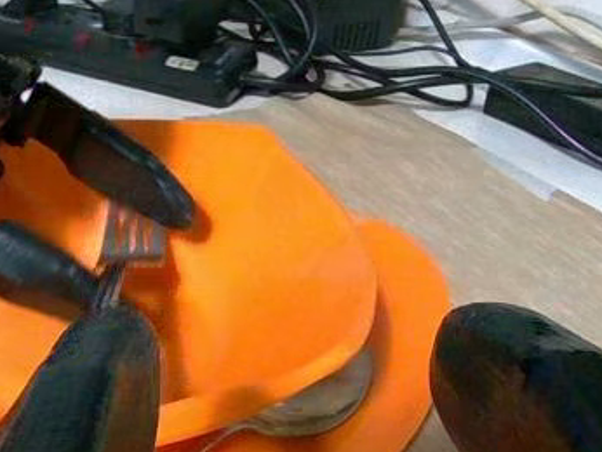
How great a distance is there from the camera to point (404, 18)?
0.66 meters

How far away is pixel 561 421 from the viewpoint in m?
0.07

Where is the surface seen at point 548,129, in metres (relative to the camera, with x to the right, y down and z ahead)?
(0.165, -0.064, 0.485)

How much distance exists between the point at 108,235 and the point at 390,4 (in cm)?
44.5

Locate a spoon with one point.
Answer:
[289, 416]

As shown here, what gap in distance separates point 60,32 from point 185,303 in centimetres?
35.8

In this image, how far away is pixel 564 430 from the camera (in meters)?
0.07

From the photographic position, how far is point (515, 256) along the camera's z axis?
0.36m

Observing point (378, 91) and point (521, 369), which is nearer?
point (521, 369)

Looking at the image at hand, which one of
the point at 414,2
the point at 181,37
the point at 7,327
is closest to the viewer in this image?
the point at 7,327

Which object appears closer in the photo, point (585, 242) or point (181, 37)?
point (585, 242)

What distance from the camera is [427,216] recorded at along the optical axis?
38.7 centimetres

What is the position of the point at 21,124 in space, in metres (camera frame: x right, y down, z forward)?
(-0.106, -0.038, 0.258)

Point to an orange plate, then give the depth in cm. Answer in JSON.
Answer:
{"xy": [385, 364], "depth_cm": 26.0}

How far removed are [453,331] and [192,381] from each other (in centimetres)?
16.7

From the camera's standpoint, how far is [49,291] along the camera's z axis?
0.22 metres

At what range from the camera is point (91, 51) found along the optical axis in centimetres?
53.0

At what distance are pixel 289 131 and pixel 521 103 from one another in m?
0.16

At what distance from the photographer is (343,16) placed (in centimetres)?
61.5
